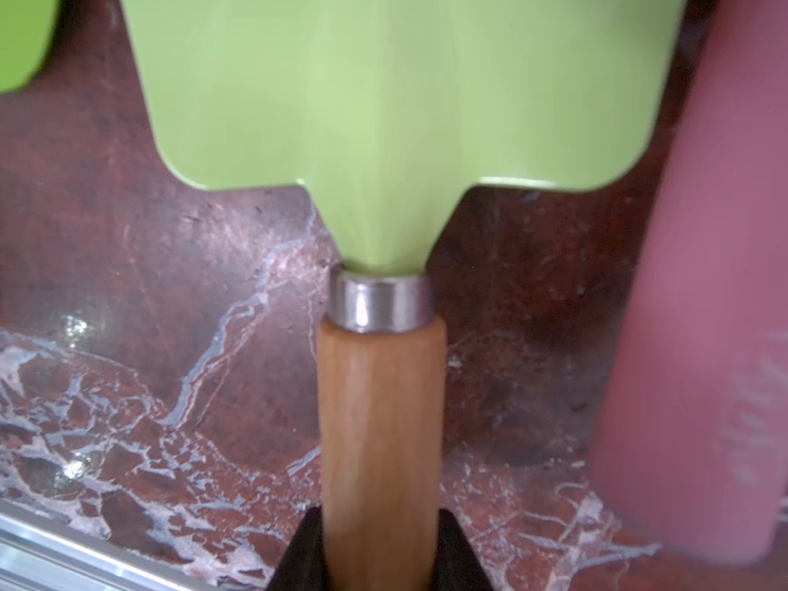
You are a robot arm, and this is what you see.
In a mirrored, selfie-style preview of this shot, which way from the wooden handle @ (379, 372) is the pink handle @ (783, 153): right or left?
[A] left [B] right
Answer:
A
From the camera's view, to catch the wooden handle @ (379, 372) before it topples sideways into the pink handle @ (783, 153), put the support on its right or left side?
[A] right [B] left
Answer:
A
